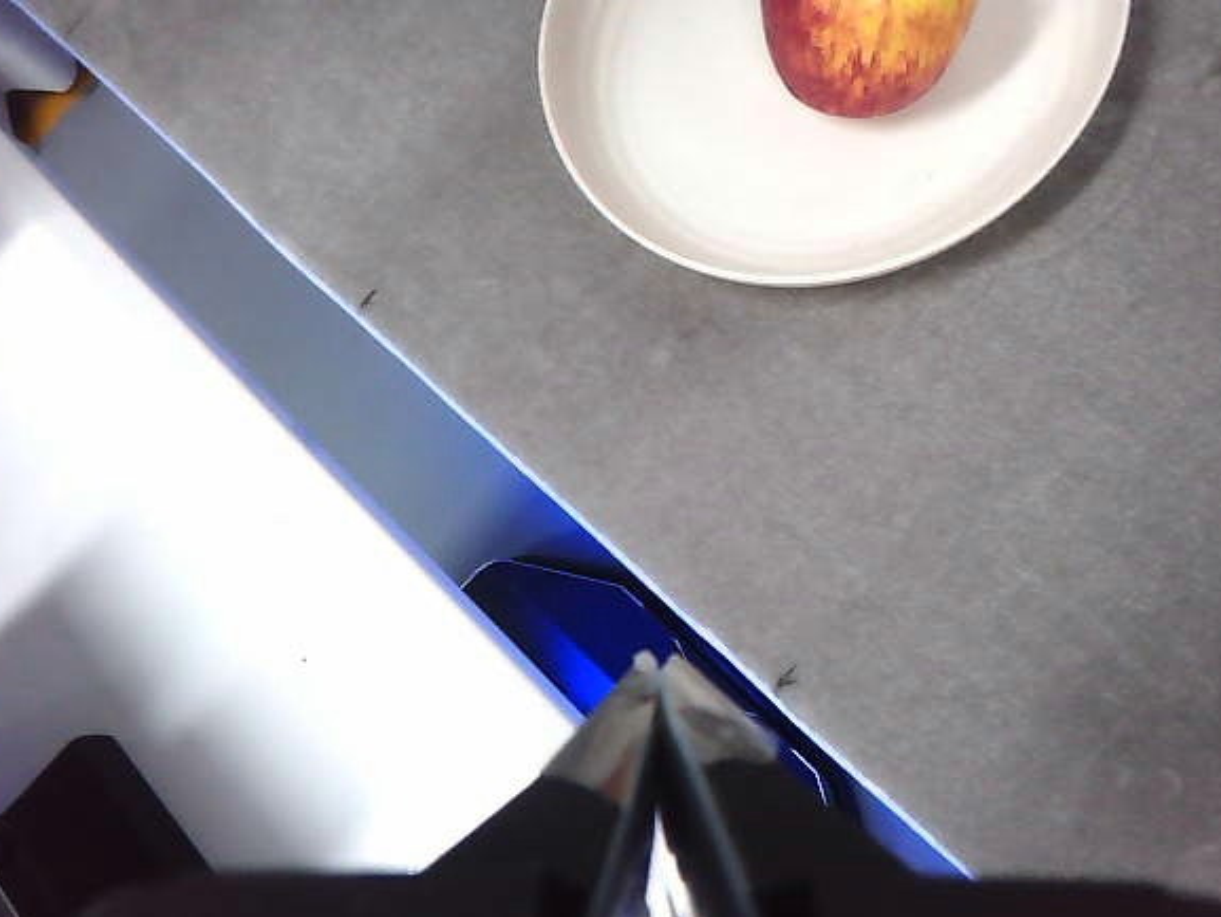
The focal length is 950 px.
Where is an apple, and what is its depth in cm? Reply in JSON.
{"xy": [852, 58], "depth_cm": 29.9}
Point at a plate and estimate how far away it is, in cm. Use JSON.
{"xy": [679, 132], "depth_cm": 35.8}
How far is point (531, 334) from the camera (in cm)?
35.8
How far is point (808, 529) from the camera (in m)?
0.320
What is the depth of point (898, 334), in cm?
32.6
